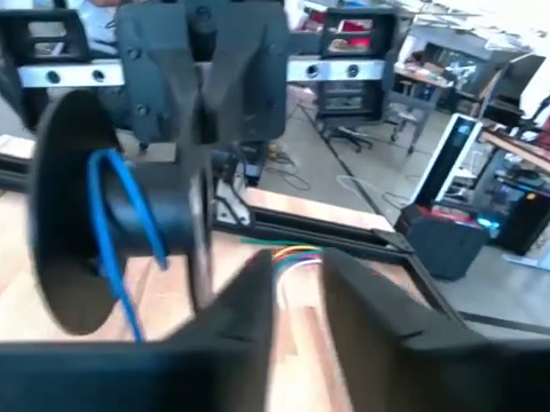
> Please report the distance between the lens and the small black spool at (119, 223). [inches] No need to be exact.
4 in
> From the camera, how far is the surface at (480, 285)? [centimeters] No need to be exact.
245 cm
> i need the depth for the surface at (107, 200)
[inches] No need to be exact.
4 in
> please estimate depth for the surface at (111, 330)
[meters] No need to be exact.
0.36 m
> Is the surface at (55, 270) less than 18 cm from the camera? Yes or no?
Yes
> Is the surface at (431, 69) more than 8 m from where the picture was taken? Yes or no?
No
